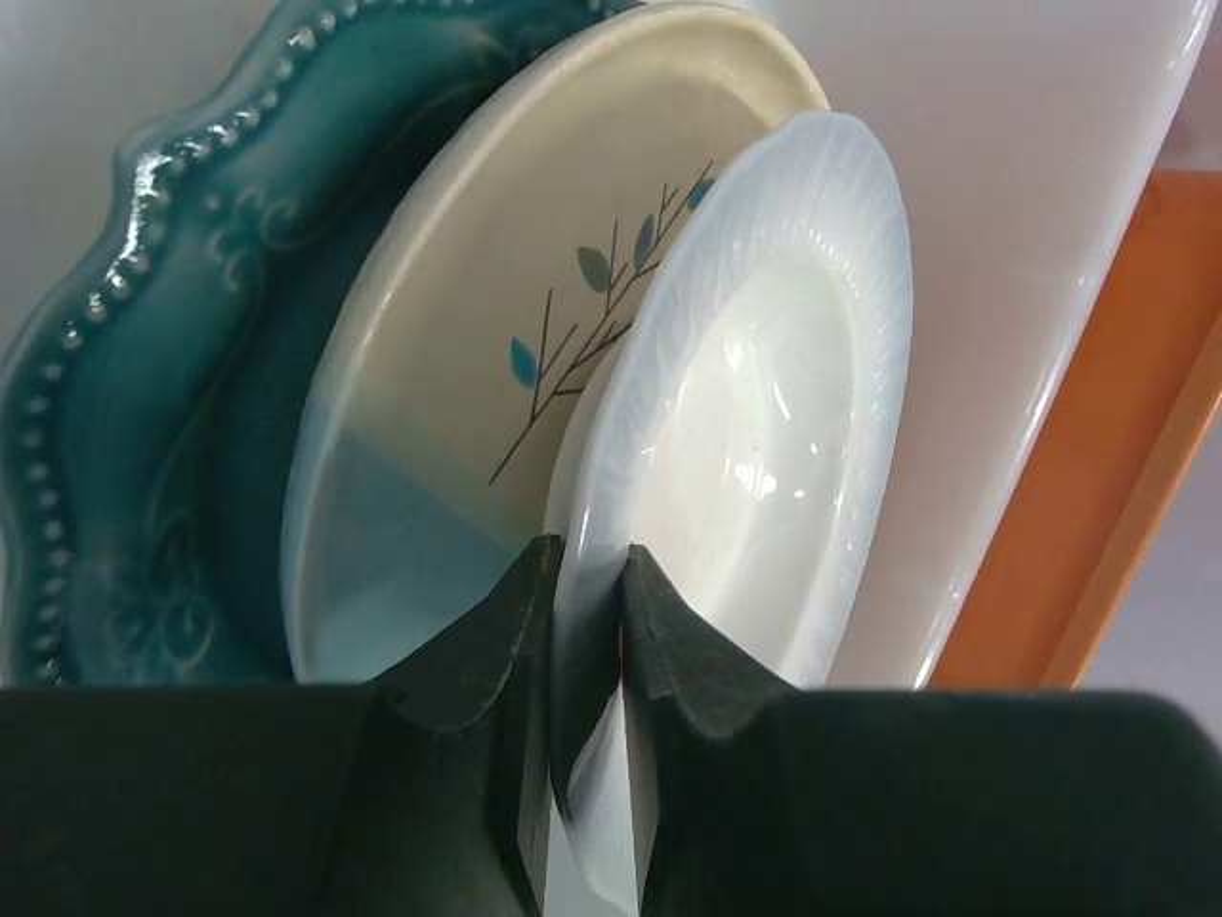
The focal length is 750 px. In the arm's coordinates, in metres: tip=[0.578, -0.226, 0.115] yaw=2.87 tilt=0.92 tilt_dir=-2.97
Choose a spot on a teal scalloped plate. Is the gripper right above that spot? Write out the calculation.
Teal scalloped plate: at (155, 386)
Where the gripper would land: (507, 513)
Offset right in the image ≈ -0.055 m
Offset up in the image ≈ 0.046 m
Image right, in the arm's axes = (cos(yaw), sin(yaw)) = (cos(2.87), sin(2.87)) = (-0.963, 0.268)
Image up, in the arm's axes = (-sin(yaw), cos(yaw)) = (-0.268, -0.963)
Move = offset right × image right + offset up × image up = -0.055 × (-0.963, 0.268) + 0.046 × (-0.268, -0.963) = (0.041, -0.059) m
Goal = tip + move = (0.578, -0.226) + (0.041, -0.059) = (0.619, -0.285) m
Length of the move = √(0.041² + (-0.059)²) = 0.072 m
Lined up (within 0.02 m)? 0.072 ≥ 0.02, so no
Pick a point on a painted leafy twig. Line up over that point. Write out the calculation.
Painted leafy twig: at (613, 276)
Where the gripper would land: (507, 513)
Offset right in the image ≈ 0.034 m
Offset up in the image ≈ 0.045 m
Image right, in the arm's axes = (cos(yaw), sin(yaw)) = (cos(2.87), sin(2.87)) = (-0.963, 0.268)
Image up, in the arm's axes = (-sin(yaw), cos(yaw)) = (-0.268, -0.963)
Move = offset right × image right + offset up × image up = 0.034 × (-0.963, 0.268) + 0.045 × (-0.268, -0.963) = (-0.045, -0.034) m
Goal = tip + move = (0.578, -0.226) + (-0.045, -0.034) = (0.533, -0.260) m
Length of the move = √((-0.045)² + (-0.034)²) = 0.056 m
Lined up before the move (within 0.02 m)? 0.056 ≥ 0.02, so no
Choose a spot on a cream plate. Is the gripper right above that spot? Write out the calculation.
Cream plate: at (510, 268)
Where the gripper would land: (507, 513)
Offset right in the image ≈ 0.003 m
Offset up in the image ≈ 0.053 m
Image right, in the arm's axes = (cos(yaw), sin(yaw)) = (cos(2.87), sin(2.87)) = (-0.963, 0.268)
Image up, in the arm's axes = (-sin(yaw), cos(yaw)) = (-0.268, -0.963)
Move = offset right × image right + offset up × image up = 0.003 × (-0.963, 0.268) + 0.053 × (-0.268, -0.963) = (-0.017, -0.050) m
Goal = tip + move = (0.578, -0.226) + (-0.017, -0.050) = (0.561, -0.276) m
Length of the move = √((-0.017)² + (-0.050)²) = 0.053 m
Lined up (within 0.02 m)? 0.053 ≥ 0.02, so no
